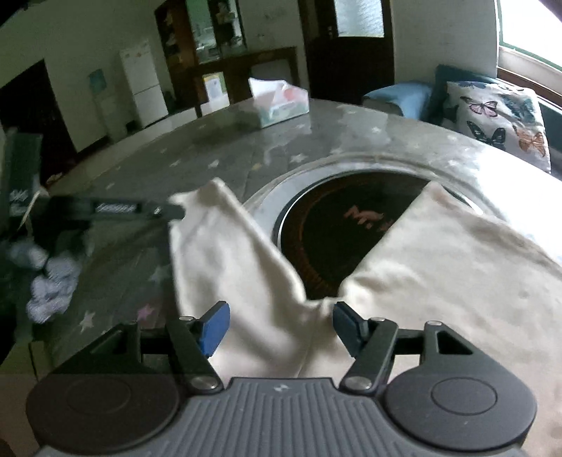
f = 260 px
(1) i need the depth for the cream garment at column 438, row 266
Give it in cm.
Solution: Seen from the camera, the cream garment at column 438, row 266 lies at a depth of 19.5 cm.
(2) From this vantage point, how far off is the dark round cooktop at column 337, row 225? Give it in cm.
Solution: In camera coordinates, the dark round cooktop at column 337, row 225 has a depth of 25.8 cm.
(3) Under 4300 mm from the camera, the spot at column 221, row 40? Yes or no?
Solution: yes
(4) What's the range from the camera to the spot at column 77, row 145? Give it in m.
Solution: From where the picture was taken, the spot at column 77, row 145 is about 3.057 m away.
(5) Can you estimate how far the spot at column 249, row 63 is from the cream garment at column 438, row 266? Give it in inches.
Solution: Straight-line distance, the cream garment at column 438, row 266 to the spot at column 249, row 63: 100.6 in.
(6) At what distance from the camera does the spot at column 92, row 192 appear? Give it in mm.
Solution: The camera sees the spot at column 92, row 192 at a depth of 429 mm.
